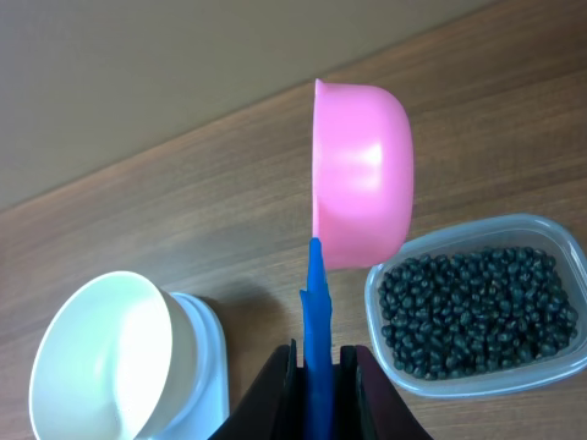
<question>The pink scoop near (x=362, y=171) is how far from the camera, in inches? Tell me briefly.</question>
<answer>Maybe 5.4 inches.</answer>
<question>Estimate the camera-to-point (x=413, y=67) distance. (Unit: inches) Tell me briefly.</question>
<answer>Roughly 18.5 inches.</answer>
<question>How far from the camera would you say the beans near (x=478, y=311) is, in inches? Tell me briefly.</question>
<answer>That's 11.7 inches.</answer>
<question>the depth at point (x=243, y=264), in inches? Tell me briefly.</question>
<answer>Close to 18.5 inches.</answer>
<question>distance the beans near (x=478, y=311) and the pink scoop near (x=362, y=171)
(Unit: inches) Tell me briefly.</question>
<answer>Approximately 8.6 inches.</answer>
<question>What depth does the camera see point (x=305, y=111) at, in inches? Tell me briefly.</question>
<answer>20.4 inches from the camera.</answer>
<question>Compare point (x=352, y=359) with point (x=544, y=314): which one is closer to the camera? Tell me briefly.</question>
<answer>Point (x=352, y=359) is nearer.</answer>
